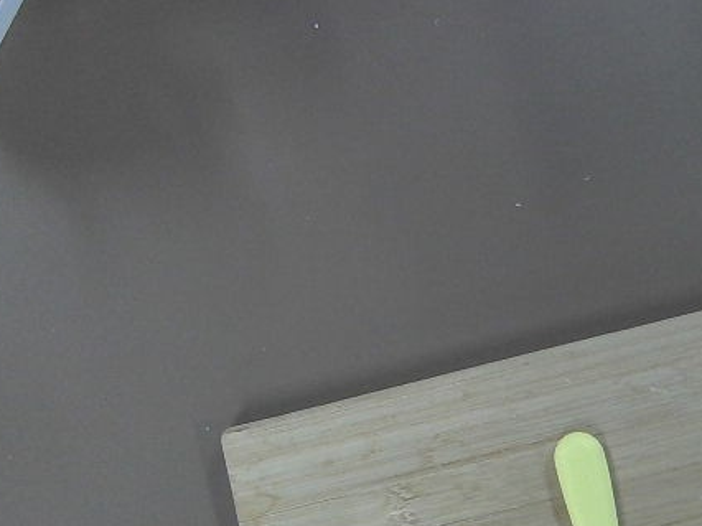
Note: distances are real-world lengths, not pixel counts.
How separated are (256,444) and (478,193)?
0.516 feet

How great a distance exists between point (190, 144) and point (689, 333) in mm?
251

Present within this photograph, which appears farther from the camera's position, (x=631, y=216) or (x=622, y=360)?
(x=631, y=216)

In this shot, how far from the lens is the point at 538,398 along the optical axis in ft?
1.112

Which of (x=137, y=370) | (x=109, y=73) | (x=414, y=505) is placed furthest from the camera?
(x=109, y=73)

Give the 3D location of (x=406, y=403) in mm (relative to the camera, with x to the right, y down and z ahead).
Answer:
(25, 63, 342)

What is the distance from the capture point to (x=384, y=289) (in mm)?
364

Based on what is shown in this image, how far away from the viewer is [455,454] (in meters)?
0.337

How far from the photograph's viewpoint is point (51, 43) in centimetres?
39.3

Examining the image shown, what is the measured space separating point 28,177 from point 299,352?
0.159 meters

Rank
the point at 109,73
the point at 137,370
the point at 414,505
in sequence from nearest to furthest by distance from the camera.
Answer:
the point at 414,505 → the point at 137,370 → the point at 109,73

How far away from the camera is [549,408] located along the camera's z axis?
338 millimetres

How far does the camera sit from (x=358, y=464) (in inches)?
13.32

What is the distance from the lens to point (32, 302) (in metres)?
0.371

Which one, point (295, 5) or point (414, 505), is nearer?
point (414, 505)

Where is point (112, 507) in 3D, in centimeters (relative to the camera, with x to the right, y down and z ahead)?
(-11.0, 11.2, 35.4)

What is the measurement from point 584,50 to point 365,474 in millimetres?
231

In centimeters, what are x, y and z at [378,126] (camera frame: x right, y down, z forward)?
(1.3, -6.7, 37.8)

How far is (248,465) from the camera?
34.1 centimetres

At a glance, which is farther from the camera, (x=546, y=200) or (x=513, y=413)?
(x=546, y=200)

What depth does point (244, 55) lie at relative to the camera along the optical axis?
0.387m

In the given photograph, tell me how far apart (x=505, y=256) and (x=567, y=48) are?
0.359ft

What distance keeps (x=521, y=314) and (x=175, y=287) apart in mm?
165
